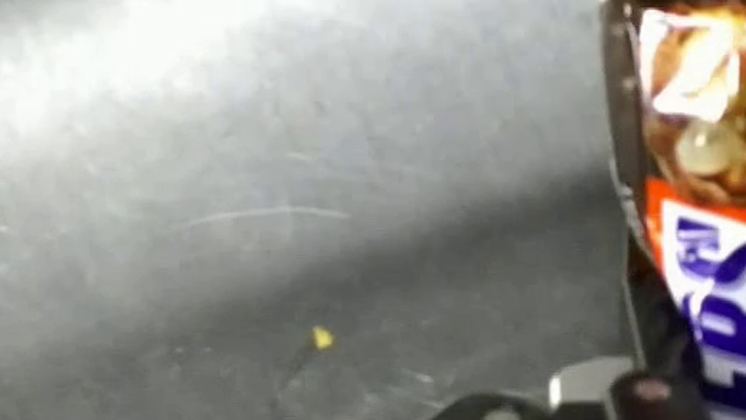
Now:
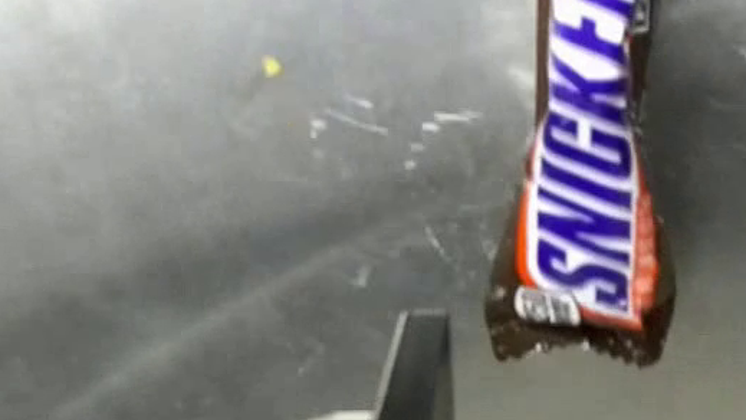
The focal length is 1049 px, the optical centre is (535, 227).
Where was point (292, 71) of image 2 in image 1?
[344, 343]
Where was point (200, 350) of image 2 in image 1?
out of view
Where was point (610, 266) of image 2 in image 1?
out of view
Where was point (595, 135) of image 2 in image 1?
out of view
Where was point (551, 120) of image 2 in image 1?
out of view
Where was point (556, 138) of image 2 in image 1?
out of view
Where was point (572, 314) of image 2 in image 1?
out of view
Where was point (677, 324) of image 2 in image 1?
out of view
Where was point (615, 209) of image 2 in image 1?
out of view
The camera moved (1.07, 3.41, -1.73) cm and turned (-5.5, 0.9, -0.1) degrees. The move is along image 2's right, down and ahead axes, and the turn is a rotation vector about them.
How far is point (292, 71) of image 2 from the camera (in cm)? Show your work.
Same point in image 1: (344, 343)
Lens distortion: small
With the camera's turn undone = (344, 343) rotated by (5.5, -0.9, 0.1) degrees = (328, 242)
Shift in y = 242 − 71 = 171 px
Pixels from centre = 242 − 227 = 15 px
Depth = (focal length × move down − pixels from centre × move ahead) / shift = (1049 × 3.41 − 15 × (-1.73)) / 171 = (3577.09 − (-25.95)) / 171 = 3603.04 / 171 = 21.1 cm
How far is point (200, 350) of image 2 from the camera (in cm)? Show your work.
Same point in image 1: out of view, so can't triangulate
Depth by eye ≈ 23.5 cm
